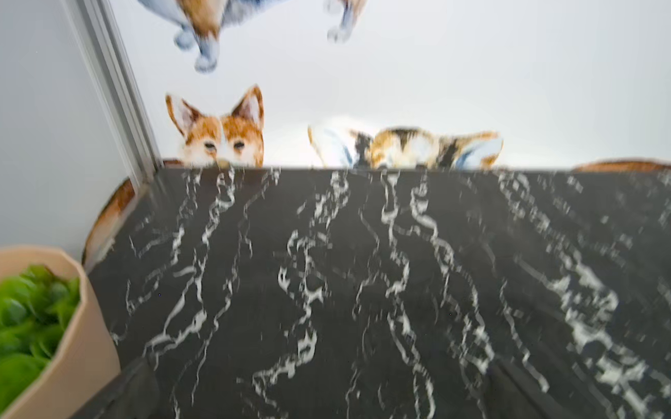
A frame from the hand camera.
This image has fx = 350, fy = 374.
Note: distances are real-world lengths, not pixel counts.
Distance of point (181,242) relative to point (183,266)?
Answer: Approx. 3.5 centimetres
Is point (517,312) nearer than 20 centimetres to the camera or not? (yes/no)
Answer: No
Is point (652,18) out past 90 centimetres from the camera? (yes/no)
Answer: No
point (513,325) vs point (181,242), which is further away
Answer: Point (181,242)
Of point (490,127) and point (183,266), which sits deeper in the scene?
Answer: Point (490,127)
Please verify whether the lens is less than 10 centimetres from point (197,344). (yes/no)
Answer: No
